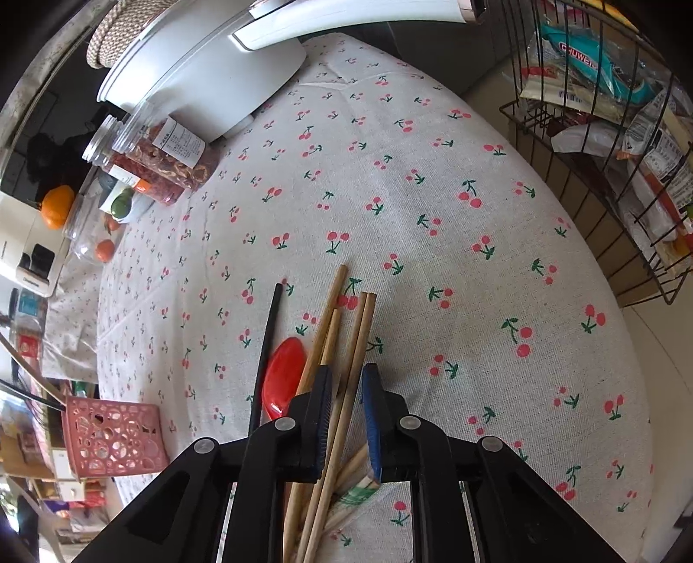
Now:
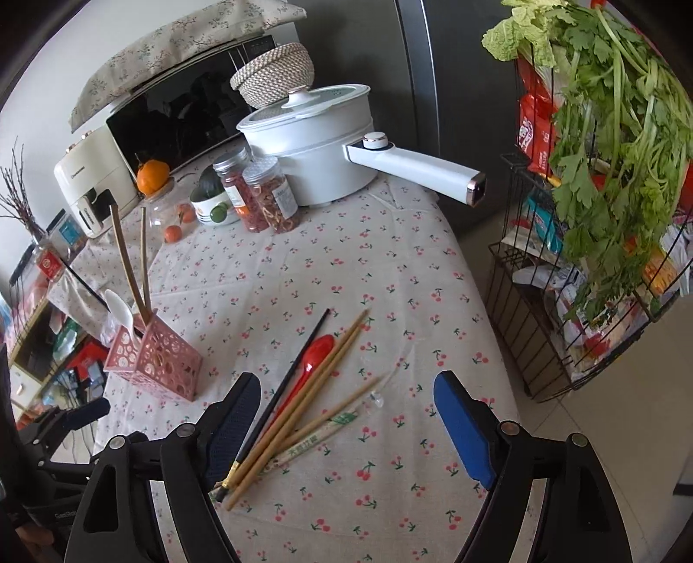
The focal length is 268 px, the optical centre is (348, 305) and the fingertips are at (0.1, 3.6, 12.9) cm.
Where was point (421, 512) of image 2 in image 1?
out of view
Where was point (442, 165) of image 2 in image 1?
out of view
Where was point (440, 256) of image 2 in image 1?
[445, 123]
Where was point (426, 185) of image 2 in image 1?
[370, 19]
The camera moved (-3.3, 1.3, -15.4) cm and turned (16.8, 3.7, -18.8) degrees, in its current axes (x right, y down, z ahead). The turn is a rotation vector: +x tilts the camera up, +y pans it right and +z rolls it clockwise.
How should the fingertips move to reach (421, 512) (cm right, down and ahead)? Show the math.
Same point in image 1: out of view, so can't triangulate
Depth by eye ≈ 16.2 cm
Right of the camera ≈ 5.8 cm
Down from the camera ≈ 16.8 cm
Offset = (right, down, depth) − fingertips = (5.8, 16.8, 16.2) − (0.1, 3.6, 12.9) = (5.7, 13.2, 3.3) cm
Is that point where the fingertips would close? no
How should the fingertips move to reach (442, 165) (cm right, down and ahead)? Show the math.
Same point in image 1: out of view, so can't triangulate
Depth by eye ≈ 26.8 cm
Right of the camera ≈ 10.9 cm
Down from the camera ≈ -16.3 cm
Offset = (right, down, depth) − fingertips = (10.9, -16.3, 26.8) − (0.1, 3.6, 12.9) = (10.8, -19.9, 13.9) cm
Is that point where the fingertips would close? no
